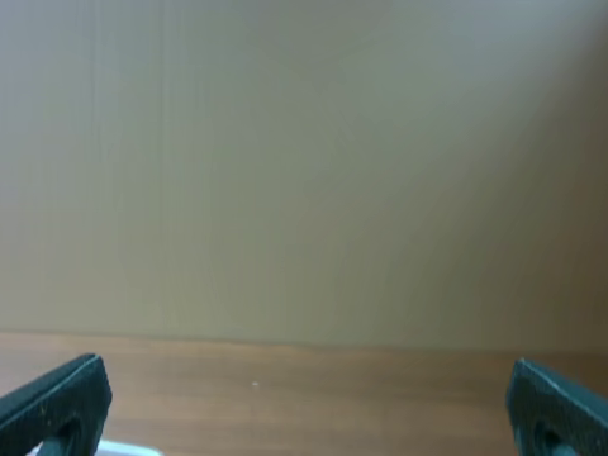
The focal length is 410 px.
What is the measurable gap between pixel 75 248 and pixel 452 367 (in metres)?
0.601

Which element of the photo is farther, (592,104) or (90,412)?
(592,104)

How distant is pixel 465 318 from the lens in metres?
0.653

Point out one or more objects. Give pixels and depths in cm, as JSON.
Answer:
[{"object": "beige wall", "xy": [312, 165], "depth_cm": 58.9}]

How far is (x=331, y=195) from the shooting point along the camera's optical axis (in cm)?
60.1

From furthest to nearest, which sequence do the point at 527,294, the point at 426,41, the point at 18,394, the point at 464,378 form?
the point at 527,294, the point at 464,378, the point at 426,41, the point at 18,394

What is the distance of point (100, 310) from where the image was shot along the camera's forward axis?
654mm

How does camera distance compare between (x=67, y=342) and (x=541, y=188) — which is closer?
(x=541, y=188)

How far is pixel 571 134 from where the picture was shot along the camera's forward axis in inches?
22.64

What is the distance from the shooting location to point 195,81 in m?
0.560

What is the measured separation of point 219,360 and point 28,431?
0.576 metres

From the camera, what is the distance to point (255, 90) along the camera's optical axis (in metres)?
0.562

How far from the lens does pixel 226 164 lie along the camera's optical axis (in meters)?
0.589

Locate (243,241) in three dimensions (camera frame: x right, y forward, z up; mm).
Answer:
(-90, 620, -20)

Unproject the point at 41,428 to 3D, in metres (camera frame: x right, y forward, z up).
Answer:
(-0.046, 0.073, -0.036)

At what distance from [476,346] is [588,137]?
1.171 feet

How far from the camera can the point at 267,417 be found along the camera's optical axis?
0.498 meters

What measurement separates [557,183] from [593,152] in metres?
0.063
